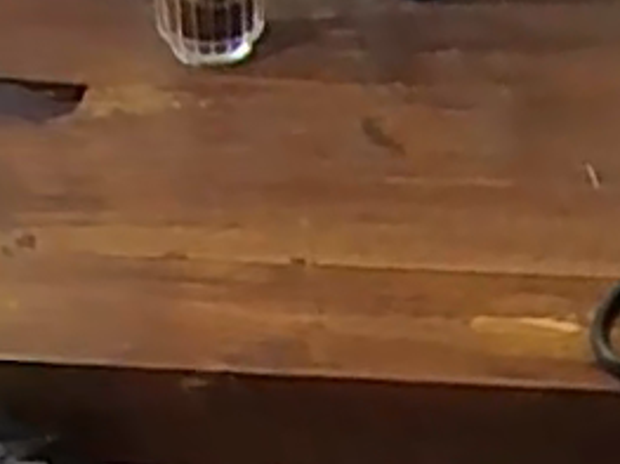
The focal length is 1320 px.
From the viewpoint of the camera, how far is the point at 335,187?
686 mm

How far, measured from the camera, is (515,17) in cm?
82.0

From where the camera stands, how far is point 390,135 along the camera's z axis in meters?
0.71

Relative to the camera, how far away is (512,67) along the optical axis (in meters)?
0.78

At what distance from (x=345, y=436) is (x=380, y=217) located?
121 millimetres

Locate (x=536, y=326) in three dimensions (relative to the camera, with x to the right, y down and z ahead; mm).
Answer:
(105, 44, 611)

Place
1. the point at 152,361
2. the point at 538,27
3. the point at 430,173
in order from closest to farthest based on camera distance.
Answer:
the point at 152,361
the point at 430,173
the point at 538,27

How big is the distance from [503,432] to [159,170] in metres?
0.23

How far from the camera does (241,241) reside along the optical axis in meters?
0.65

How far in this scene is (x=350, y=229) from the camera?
26.06 inches

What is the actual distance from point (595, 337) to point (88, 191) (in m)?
0.27

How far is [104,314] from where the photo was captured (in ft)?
1.99

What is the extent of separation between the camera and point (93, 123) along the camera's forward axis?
0.72 metres

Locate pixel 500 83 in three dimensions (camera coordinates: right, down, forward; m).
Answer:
(0.110, -0.085, 0.768)

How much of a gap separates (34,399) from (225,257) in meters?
0.12

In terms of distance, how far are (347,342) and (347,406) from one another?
0.03m

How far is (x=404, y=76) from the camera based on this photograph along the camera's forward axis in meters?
0.77

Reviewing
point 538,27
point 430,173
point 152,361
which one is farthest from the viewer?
point 538,27

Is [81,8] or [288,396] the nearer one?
[288,396]

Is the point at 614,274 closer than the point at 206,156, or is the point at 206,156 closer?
the point at 614,274

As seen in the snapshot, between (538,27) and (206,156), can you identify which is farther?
(538,27)

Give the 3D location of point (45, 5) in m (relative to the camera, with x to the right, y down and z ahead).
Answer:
(-0.162, -0.139, 0.822)

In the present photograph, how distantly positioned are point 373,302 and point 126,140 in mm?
178
